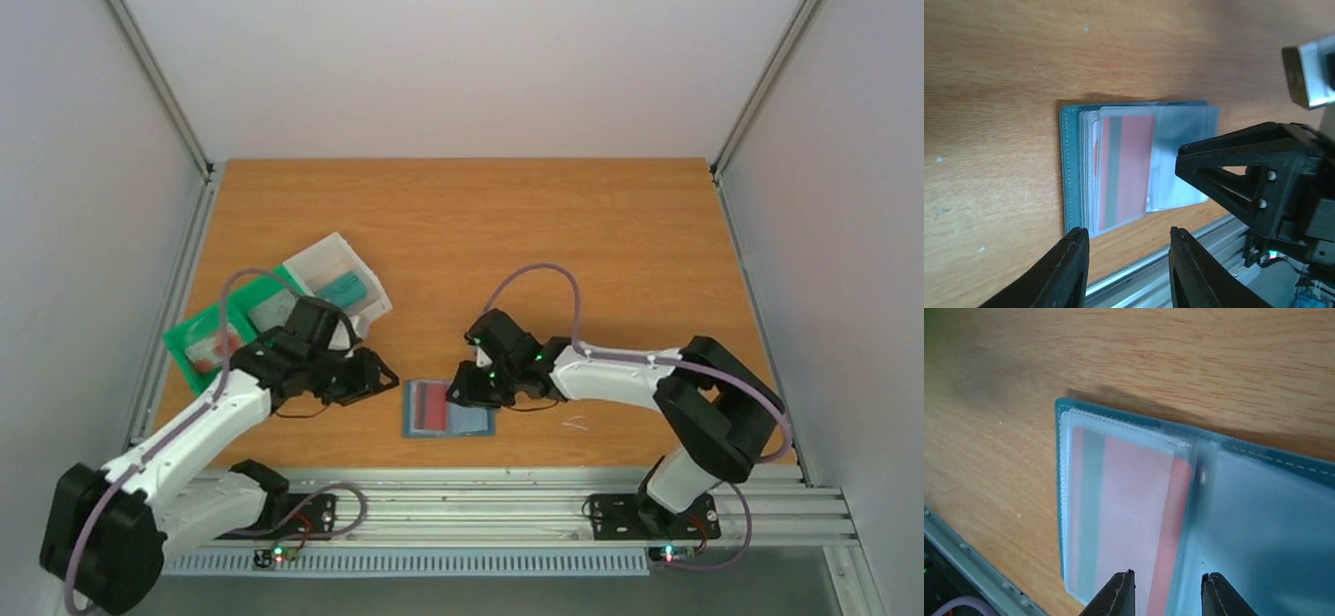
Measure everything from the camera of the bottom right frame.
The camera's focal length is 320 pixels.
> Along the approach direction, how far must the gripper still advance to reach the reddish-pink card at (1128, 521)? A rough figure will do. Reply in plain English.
Still 3 cm.
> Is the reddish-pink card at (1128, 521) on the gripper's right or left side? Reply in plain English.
The reddish-pink card at (1128, 521)? left.
